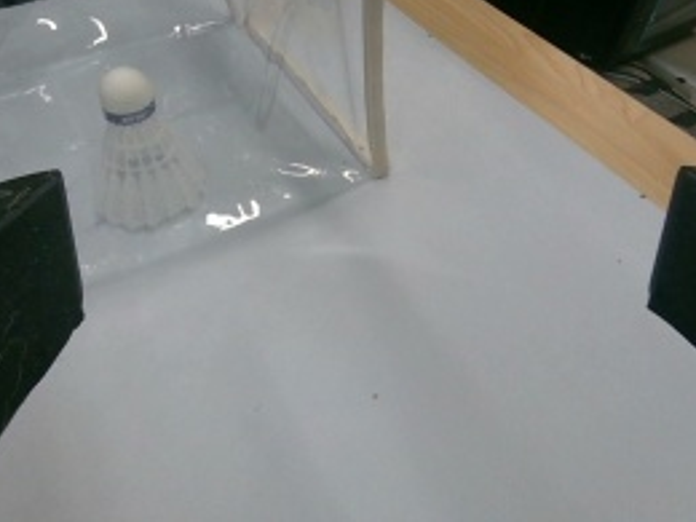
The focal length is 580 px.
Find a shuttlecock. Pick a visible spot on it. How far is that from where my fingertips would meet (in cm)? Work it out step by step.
Where the fingertips would meet: at (368, 234), depth ≈ 11.2 cm
Shuttlecock: at (137, 161), depth ≈ 34.8 cm
Ahead = object depth - fingertip depth = 34.8 - 11.2 = 23.6 cm
Right of the fingertips ≈ -11.9 cm
Down from the fingertips ≈ -2.9 cm
Distance = √(ahead² + right² + down²) = √(23.6² + (-11.9)² + (-2.9)²) = 26.6 cm
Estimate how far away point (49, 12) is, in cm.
45.3
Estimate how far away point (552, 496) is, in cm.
22.5
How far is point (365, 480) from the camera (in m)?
0.229
